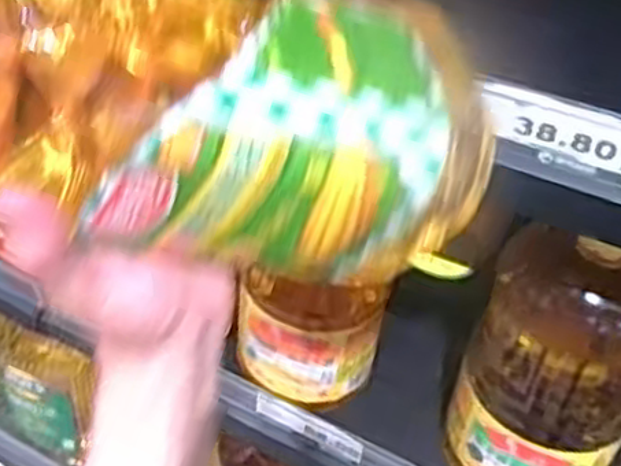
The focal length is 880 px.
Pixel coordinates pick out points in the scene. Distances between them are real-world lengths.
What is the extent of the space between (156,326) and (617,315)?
1.154 feet

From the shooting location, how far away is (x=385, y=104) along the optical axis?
1.074 ft

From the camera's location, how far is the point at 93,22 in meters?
0.307

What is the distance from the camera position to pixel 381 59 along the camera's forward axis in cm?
33.4

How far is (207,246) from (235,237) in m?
0.011

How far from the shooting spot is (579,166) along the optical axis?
1.519ft

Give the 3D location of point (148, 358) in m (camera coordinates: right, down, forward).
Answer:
(-0.065, 0.049, 0.347)

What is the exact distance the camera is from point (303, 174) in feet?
1.033

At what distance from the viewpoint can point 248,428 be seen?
78.1 cm

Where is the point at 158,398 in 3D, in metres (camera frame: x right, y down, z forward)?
(-0.062, 0.065, 0.356)

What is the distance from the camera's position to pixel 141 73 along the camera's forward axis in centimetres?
33.4

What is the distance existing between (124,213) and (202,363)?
0.300 ft

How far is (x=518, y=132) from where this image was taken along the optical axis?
46.0cm

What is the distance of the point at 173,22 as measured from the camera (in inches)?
13.08

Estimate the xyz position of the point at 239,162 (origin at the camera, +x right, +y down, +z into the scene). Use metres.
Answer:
(-0.025, -0.024, 0.299)
